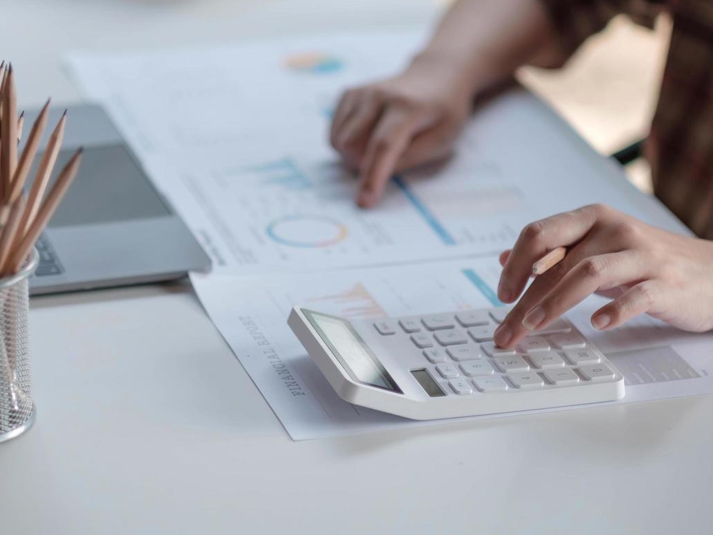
measured depth of the white calculator: 99 centimetres.
camera-to-laptop distance: 112 centimetres.
the spot at (86, 317) z-depth: 104 centimetres.
